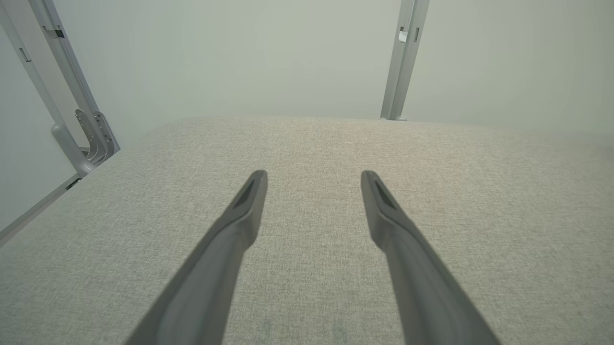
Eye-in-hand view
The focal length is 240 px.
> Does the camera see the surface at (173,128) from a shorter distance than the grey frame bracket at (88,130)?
yes
